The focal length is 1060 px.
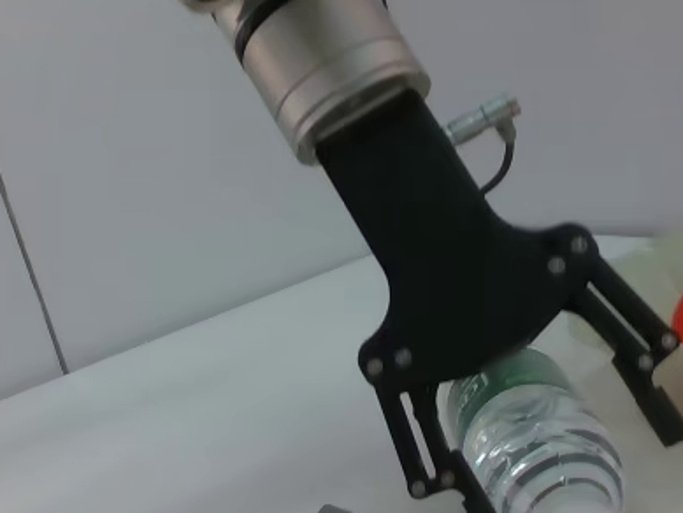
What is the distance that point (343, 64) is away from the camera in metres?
0.354

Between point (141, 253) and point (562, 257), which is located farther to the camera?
point (141, 253)

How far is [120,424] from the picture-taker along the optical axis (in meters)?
0.745

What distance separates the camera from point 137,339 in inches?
37.95

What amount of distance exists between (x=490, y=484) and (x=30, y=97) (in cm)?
63.1

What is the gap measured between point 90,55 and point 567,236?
0.656 m

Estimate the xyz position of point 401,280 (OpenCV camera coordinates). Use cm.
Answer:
(2.1, 0.8, 36.5)

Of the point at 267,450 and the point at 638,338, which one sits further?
the point at 267,450

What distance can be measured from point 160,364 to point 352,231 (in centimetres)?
27.1

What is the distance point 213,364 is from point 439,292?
488 mm

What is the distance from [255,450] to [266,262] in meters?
0.408

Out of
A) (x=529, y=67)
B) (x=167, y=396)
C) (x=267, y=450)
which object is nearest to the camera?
(x=267, y=450)

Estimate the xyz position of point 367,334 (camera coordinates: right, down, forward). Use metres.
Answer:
(0.020, 0.058, 0.794)

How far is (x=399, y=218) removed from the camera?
0.363m

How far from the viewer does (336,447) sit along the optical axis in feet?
1.955

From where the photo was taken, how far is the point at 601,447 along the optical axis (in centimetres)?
40.1

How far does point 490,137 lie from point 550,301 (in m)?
0.646

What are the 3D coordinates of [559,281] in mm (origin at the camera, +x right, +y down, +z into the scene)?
(73, 9, 357)

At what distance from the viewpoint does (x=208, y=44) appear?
968mm

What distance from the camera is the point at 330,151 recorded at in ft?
1.198

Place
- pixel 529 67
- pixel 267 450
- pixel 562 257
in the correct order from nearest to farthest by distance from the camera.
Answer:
pixel 562 257 < pixel 267 450 < pixel 529 67

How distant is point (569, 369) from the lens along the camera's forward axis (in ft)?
1.999
